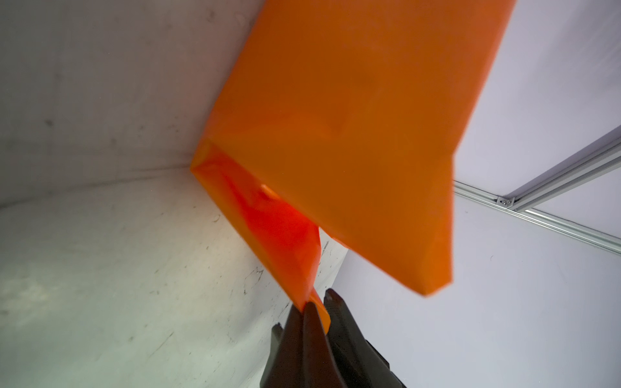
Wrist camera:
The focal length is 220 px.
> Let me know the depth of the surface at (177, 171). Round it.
9 centimeters from the camera.
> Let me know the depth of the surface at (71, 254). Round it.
7 centimeters from the camera.
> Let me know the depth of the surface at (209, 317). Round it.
14 centimeters from the camera.
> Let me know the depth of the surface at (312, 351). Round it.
7 centimeters from the camera.
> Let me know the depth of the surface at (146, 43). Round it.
6 centimeters from the camera.
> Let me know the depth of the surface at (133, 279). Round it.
9 centimeters from the camera.
